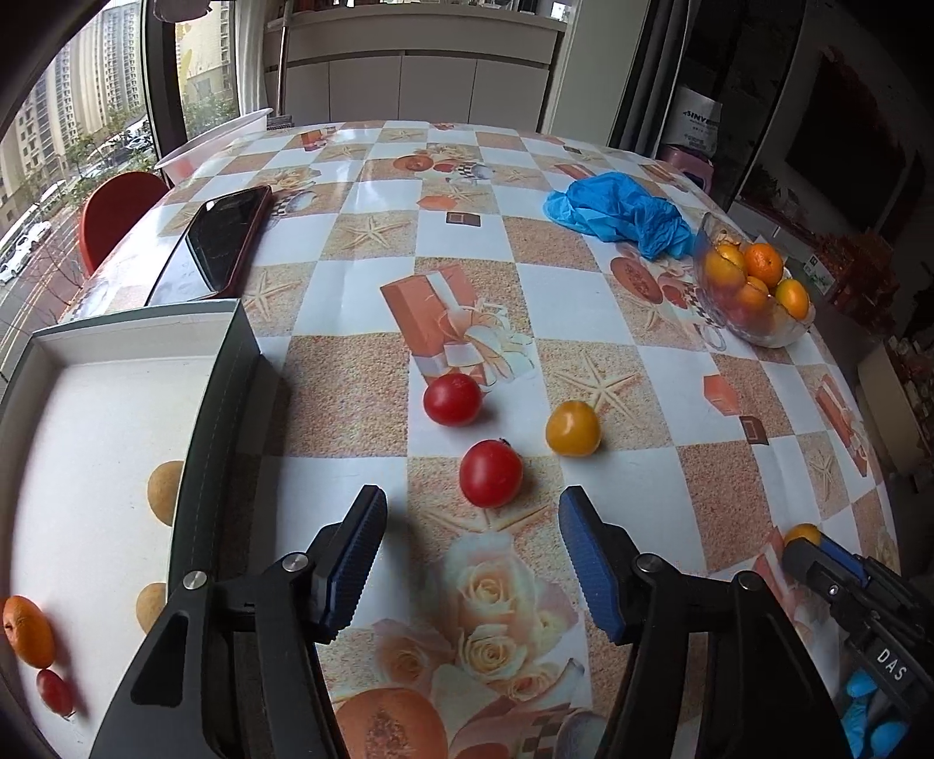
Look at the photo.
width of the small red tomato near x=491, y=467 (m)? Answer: About 0.022 m.
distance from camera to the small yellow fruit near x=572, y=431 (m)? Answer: About 0.138 m.
